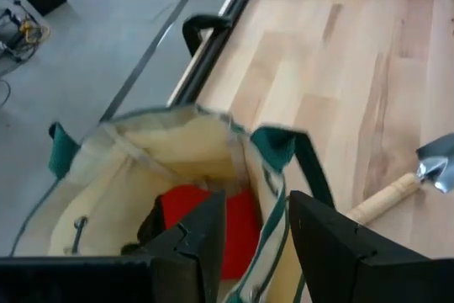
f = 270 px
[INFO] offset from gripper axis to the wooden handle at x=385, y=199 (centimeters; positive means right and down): +13.0, +7.0
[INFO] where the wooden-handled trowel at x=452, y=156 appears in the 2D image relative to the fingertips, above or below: above
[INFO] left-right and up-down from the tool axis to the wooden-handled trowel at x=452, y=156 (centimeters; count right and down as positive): +20.0, +3.6
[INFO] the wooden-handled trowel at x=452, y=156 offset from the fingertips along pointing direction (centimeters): 14.6
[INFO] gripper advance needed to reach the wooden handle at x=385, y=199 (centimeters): 12.6
